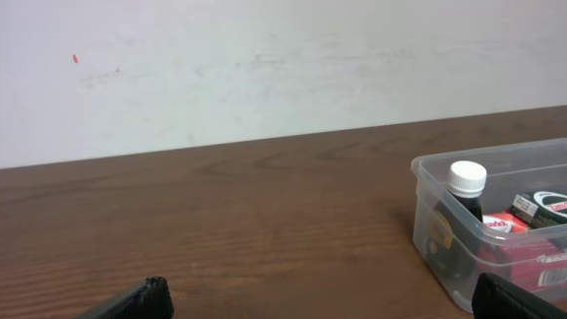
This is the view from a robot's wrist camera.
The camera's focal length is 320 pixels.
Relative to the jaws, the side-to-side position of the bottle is 123 mm right.
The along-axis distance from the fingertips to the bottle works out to 152 mm.
